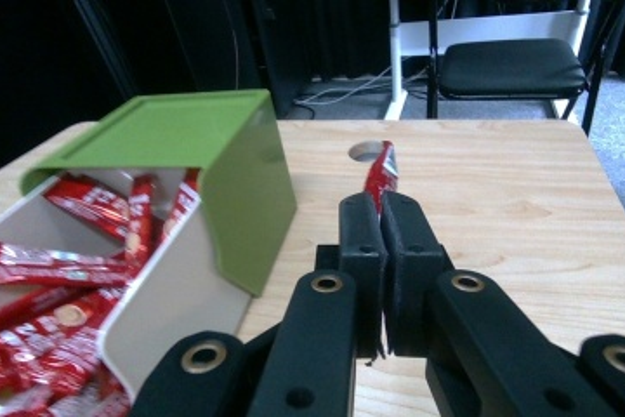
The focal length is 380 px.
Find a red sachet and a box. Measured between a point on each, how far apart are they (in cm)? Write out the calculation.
Red sachet: pixel (78, 195), depth ~ 26.9 cm
Box: pixel (207, 131), depth ~ 27.9 cm
Difference across the image ~ 10.2 cm
Depth difference = 27.9 - 26.9 = 1.0 cm
Straight-line distance = sqrt(difference across the image**2 + depth difference**2) = sqrt(10.2**2 + 1.0**2) = 10.2 cm
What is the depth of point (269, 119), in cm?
32.2
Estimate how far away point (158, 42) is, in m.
1.448
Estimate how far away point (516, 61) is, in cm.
105.6
